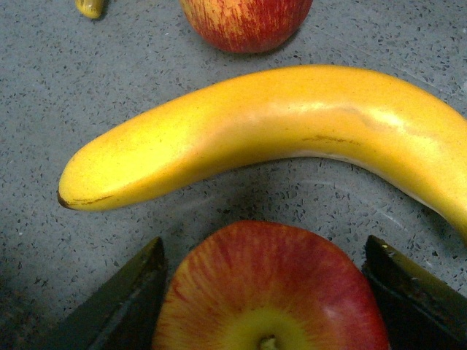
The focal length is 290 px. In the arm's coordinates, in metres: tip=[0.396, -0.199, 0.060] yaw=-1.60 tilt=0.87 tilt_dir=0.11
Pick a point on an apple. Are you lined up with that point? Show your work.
Apple: pixel (270, 292)
Where the gripper would land if it went straight down: (262, 231)
Error right in the image ≈ 0.003 m
Error up in the image ≈ -0.019 m
Image right, in the arm's axes = (cos(yaw), sin(yaw)) = (cos(-1.60), sin(-1.60)) = (-0.029, -1.000)
Image up, in the arm's axes = (-sin(yaw), cos(yaw)) = (1.000, -0.029)
Move = error right × image right + error up × image up = 0.003 × (-0.029, -1.000) + (-0.019) × (1.000, -0.029) = (-0.019, -0.002) m
Target = tip + move = (0.396, -0.199) + (-0.019, -0.002) = (0.377, -0.201) m
Length of the move = √((-0.019)² + (-0.002)²) = 0.019 m
Lined up (within 0.02 m)? 0.019 < 0.02, so yes
